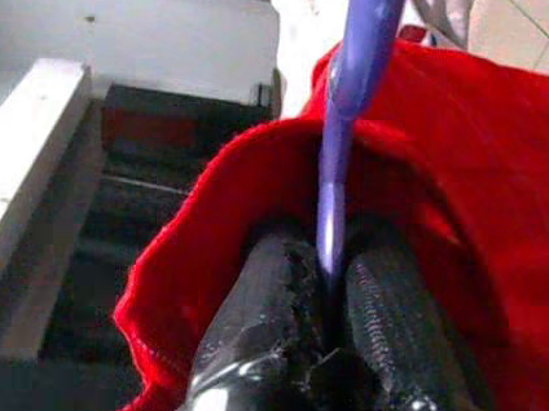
Prompt: depth of the point at (161,407)
Tell me briefly.
Response: The z-distance from the camera to the point at (161,407) is 8.5 cm.

Prompt: depth of the point at (447,250)
Tell me briefly.
Response: The z-distance from the camera to the point at (447,250) is 9.8 cm.

Prompt: depth of the point at (196,257)
Tell me briefly.
Response: The z-distance from the camera to the point at (196,257) is 8.8 cm.

